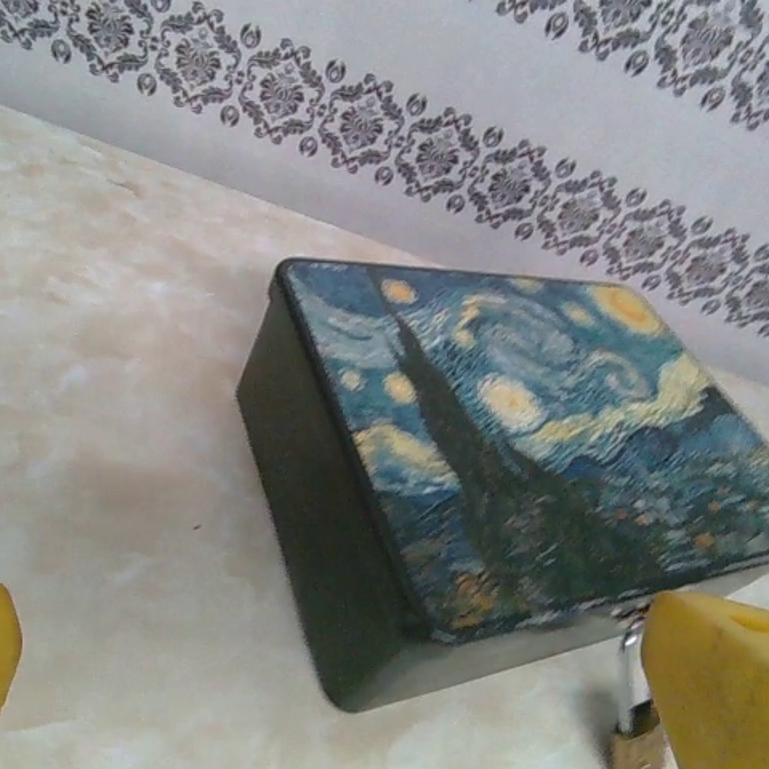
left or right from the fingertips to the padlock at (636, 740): right
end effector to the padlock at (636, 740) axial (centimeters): 10.5
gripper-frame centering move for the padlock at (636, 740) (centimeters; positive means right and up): [13.1, -17.9]
